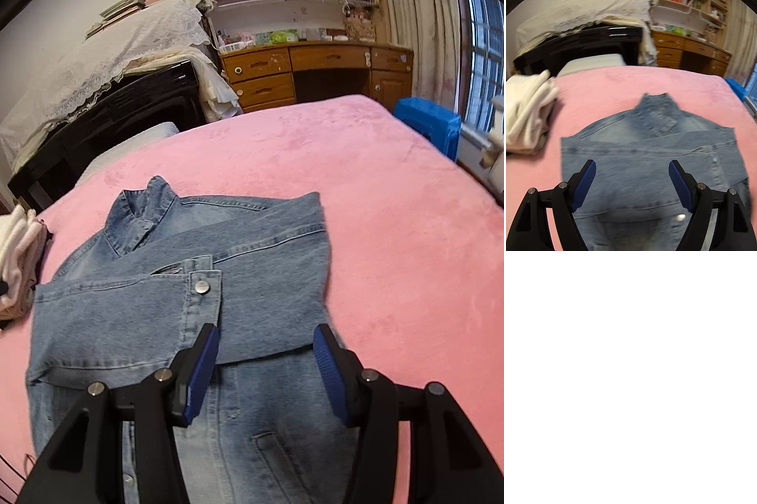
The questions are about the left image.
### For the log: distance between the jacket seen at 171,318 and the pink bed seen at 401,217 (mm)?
325 millimeters

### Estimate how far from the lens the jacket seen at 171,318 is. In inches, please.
10.2 inches

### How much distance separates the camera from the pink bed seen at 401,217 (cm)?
27.7 centimeters

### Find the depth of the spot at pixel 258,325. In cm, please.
23.0 centimeters

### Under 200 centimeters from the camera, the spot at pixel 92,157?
yes

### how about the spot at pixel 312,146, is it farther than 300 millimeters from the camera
yes

